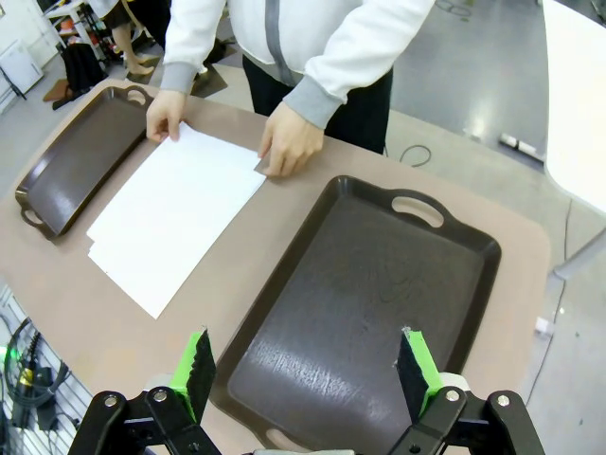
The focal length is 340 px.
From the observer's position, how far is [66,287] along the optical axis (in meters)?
0.53

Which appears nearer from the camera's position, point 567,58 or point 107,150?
point 107,150

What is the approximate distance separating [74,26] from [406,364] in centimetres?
322.8

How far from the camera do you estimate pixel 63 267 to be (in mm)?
546

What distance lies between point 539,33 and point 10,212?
3.84 meters

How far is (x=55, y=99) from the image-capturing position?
89.31 inches

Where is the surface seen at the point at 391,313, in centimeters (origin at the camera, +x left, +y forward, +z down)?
(-12.0, 45.2, 10.7)

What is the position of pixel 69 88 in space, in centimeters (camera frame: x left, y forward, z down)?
(204.1, 228.2, -127.5)

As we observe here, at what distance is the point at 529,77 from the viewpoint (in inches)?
77.75

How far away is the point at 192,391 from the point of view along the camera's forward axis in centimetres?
11.1

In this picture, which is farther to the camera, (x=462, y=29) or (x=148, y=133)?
(x=462, y=29)

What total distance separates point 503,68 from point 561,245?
144.7 centimetres

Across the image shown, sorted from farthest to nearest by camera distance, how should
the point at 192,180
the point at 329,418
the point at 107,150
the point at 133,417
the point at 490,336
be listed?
the point at 107,150 > the point at 192,180 > the point at 490,336 > the point at 329,418 > the point at 133,417

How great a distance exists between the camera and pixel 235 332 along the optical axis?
1.533ft

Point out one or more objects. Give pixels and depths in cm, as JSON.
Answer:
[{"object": "documents", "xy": [177, 211], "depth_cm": 56.9}]

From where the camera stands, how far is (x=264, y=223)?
54.2 cm

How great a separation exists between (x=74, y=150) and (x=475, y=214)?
88.0cm

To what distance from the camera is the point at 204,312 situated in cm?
48.4
